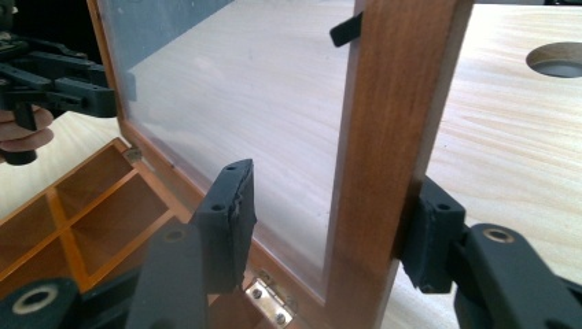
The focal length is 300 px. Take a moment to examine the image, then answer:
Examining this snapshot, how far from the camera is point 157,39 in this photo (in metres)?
0.17

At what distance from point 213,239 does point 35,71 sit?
28.8 centimetres

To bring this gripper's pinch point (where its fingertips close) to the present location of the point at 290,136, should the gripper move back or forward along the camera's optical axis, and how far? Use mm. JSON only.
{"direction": "back", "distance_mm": 22}

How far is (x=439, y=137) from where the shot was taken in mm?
221

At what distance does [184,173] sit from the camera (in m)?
0.18

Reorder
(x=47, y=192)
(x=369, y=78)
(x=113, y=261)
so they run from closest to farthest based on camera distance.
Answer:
(x=369, y=78), (x=113, y=261), (x=47, y=192)

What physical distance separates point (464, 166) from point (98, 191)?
27.9 cm

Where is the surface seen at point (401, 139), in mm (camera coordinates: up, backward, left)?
(6, -63, -24)

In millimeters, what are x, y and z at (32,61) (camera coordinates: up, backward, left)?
(88, -249, 217)

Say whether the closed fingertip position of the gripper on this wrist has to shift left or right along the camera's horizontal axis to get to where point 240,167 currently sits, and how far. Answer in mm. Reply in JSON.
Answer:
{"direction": "left", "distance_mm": 25}

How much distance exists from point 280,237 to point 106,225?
0.16 m

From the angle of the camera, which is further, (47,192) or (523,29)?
(523,29)

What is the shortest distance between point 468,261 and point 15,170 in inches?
20.64

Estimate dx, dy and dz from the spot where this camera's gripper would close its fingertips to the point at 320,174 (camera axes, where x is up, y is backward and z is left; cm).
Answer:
(0.6, 2.7, 0.0)

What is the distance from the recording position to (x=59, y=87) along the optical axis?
0.690ft

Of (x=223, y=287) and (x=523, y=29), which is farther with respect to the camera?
(x=523, y=29)

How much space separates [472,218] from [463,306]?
0.13m

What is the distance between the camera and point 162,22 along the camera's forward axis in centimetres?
15.6

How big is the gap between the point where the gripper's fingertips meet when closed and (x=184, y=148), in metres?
0.10

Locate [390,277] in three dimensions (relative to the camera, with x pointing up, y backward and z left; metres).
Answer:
(-0.031, -0.081, -0.027)

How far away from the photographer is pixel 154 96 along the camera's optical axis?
0.630 ft

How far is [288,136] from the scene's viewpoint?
0.09m

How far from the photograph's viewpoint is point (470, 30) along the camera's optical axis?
0.977ft

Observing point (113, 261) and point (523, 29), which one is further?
point (523, 29)

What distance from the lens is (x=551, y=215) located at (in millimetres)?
164

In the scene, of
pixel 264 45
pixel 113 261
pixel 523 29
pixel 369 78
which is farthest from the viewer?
pixel 523 29

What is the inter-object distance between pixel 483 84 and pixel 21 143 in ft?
1.35
